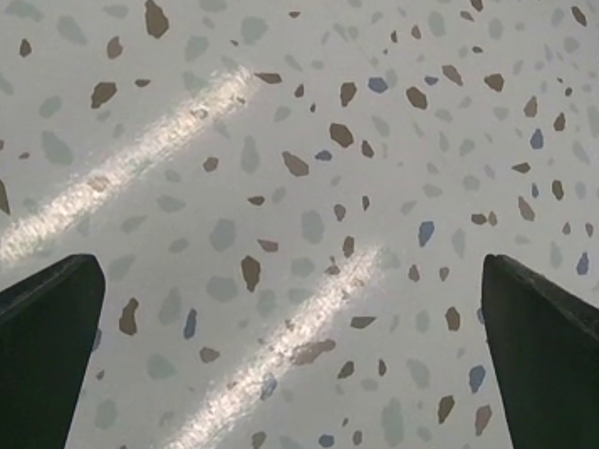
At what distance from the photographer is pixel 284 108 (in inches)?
16.40

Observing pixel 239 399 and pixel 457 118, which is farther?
pixel 457 118

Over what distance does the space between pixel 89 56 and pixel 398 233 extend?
22.3 centimetres

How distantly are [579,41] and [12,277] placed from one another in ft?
1.554

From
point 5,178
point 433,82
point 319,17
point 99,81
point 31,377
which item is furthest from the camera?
point 433,82

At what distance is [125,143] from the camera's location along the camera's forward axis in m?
0.373

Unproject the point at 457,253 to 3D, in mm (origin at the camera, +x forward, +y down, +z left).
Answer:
(455, 20, -110)

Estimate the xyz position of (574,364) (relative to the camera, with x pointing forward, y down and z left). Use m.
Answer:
(0.096, 0.020, -0.040)

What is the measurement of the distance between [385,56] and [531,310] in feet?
1.202

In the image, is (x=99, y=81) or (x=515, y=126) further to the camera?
(x=515, y=126)

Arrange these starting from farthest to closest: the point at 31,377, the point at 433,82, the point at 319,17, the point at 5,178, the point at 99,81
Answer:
the point at 433,82, the point at 319,17, the point at 99,81, the point at 5,178, the point at 31,377

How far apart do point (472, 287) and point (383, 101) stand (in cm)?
14.3

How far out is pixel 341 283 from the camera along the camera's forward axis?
0.415 meters

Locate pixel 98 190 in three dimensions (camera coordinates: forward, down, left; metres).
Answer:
(0.364, -0.020, 0.110)

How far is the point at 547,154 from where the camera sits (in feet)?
1.656

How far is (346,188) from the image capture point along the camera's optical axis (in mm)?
427

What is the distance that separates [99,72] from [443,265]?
0.254 metres

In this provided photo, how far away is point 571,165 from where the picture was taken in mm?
514

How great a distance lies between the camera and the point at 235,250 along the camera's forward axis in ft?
1.283

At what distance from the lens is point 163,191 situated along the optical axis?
37.8cm

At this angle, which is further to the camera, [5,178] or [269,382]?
[269,382]

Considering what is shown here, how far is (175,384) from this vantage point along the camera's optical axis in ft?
1.202
